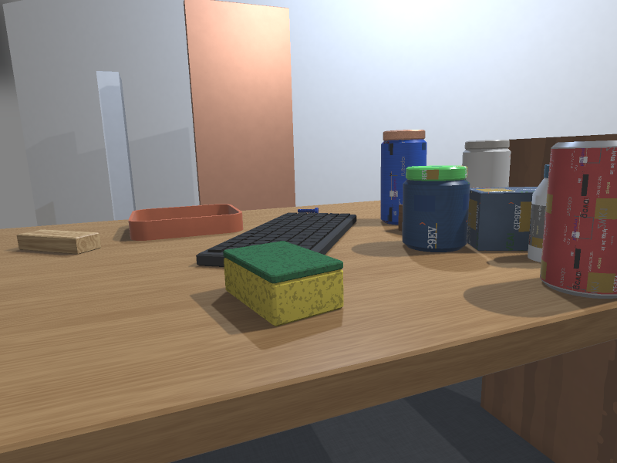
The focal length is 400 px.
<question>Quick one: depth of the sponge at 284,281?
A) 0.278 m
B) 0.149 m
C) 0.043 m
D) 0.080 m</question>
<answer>A) 0.278 m</answer>
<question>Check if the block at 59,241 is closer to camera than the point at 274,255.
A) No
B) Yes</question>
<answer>A) No</answer>
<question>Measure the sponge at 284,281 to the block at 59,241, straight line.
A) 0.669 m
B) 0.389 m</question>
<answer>B) 0.389 m</answer>
